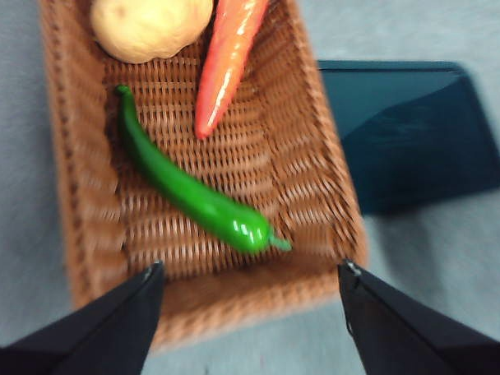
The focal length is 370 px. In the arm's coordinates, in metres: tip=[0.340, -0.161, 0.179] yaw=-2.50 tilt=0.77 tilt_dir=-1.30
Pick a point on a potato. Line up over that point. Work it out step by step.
Potato: pixel (150, 27)
Spot straight below the gripper: (191, 300)
Error right in the image ≈ -0.044 m
Error up in the image ≈ 0.189 m
Image right, in the arm's axes = (cos(yaw), sin(yaw)) = (cos(-2.50), sin(-2.50)) = (-0.801, -0.598)
Image up, in the arm's axes = (-sin(yaw), cos(yaw)) = (0.598, -0.801)
Move = error right * image right + error up * image up = -0.044 * (-0.801, -0.598) + 0.189 * (0.598, -0.801) = (0.148, -0.125) m
New position = tip + move = (0.340, -0.161) + (0.148, -0.125) = (0.488, -0.286) m
Distance to move = sqrt(0.148^2 + (-0.125)^2) = 0.194 m
Lined up before the move (within 0.02 m)? 0.194 >= 0.02, so no
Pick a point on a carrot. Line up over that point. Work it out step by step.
Carrot: pixel (228, 62)
Spot straight below the gripper: (191, 300)
Error right in the image ≈ 0.017 m
Error up in the image ≈ 0.183 m
Image right, in the arm's axes = (cos(yaw), sin(yaw)) = (cos(-2.50), sin(-2.50)) = (-0.801, -0.598)
Image up, in the arm's axes = (-sin(yaw), cos(yaw)) = (0.598, -0.801)
Move = error right * image right + error up * image up = 0.017 * (-0.801, -0.598) + 0.183 * (0.598, -0.801) = (0.096, -0.157) m
New position = tip + move = (0.340, -0.161) + (0.096, -0.157) = (0.436, -0.318) m
Distance to move = sqrt(0.096^2 + (-0.157)^2) = 0.184 m
Lined up before the move (within 0.02 m)? 0.184 >= 0.02, so no
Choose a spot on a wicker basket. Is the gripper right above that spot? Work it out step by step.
Wicker basket: pixel (321, 176)
Spot straight below the gripper: (191, 300)
Error right in the image ≈ 0.095 m
Error up in the image ≈ 0.095 m
Image right, in the arm's axes = (cos(yaw), sin(yaw)) = (cos(-2.50), sin(-2.50)) = (-0.801, -0.598)
Image up, in the arm's axes = (-sin(yaw), cos(yaw)) = (0.598, -0.801)
Move = error right * image right + error up * image up = 0.095 * (-0.801, -0.598) + 0.095 * (0.598, -0.801) = (-0.019, -0.133) m
New position = tip + move = (0.340, -0.161) + (-0.019, -0.133) = (0.321, -0.294) m
Distance to move = sqrt((-0.019)^2 + (-0.133)^2) = 0.134 m
Lined up (within 0.02 m)? 0.134 >= 0.02, so no
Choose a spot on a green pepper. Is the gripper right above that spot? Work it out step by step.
Green pepper: pixel (193, 198)
Spot straight below the gripper: (191, 300)
Error right in the image ≈ -0.002 m
Error up in the image ≈ 0.070 m
Image right, in the arm's axes = (cos(yaw), sin(yaw)) = (cos(-2.50), sin(-2.50)) = (-0.801, -0.598)
Image up, in the arm's axes = (-sin(yaw), cos(yaw)) = (0.598, -0.801)
Move = error right * image right + error up * image up = -0.002 * (-0.801, -0.598) + 0.070 * (0.598, -0.801) = (0.043, -0.055) m
New position = tip + move = (0.340, -0.161) + (0.043, -0.055) = (0.383, -0.216) m
Distance to move = sqrt(0.043^2 + (-0.055)^2) = 0.070 m
Lined up (within 0.02 m)? 0.070 >= 0.02, so no
